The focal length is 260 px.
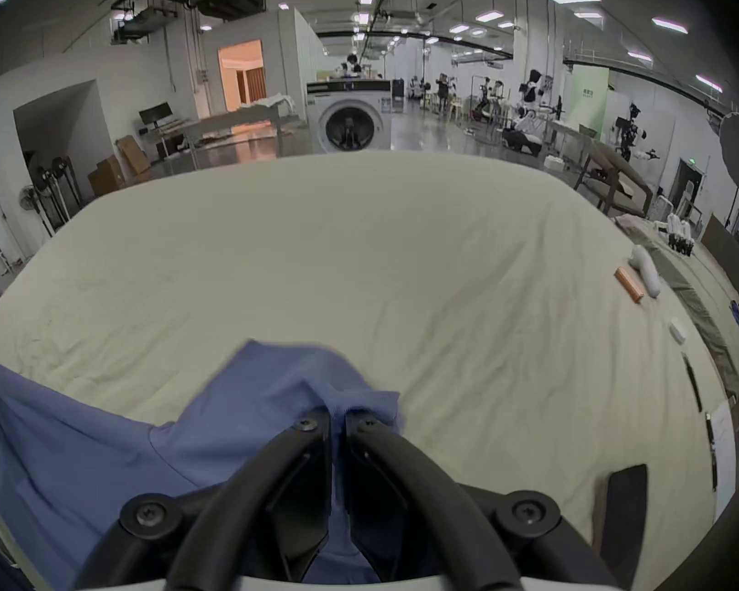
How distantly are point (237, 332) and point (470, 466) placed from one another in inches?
10.03

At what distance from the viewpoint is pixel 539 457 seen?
16.4 centimetres

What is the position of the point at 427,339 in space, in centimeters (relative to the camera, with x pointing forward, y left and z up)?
(25.1, -5.8, -4.3)

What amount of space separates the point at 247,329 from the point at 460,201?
44.5 cm

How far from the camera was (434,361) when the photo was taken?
0.766ft

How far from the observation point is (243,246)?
358 millimetres

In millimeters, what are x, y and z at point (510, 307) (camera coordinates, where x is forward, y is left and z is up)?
(282, -168, -14)

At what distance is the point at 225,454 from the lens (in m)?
0.132

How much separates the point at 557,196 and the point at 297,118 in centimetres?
659.9

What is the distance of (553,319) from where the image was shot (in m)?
0.269

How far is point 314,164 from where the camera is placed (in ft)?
2.152

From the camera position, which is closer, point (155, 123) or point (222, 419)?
point (222, 419)

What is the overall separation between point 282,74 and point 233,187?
652.7 centimetres

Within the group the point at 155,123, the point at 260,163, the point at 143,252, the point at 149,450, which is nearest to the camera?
the point at 149,450

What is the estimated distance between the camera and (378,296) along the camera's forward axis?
290mm

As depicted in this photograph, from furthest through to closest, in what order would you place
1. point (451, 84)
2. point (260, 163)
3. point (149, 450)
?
point (451, 84)
point (260, 163)
point (149, 450)

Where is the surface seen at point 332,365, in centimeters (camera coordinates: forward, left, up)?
(22.0, 3.2, -6.1)

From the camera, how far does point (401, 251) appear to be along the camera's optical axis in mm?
350

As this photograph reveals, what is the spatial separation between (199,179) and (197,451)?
81.4 centimetres

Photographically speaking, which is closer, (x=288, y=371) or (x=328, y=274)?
(x=288, y=371)

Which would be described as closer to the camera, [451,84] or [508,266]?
[508,266]

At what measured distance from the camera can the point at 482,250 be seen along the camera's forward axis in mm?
358

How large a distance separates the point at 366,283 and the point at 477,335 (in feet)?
0.453
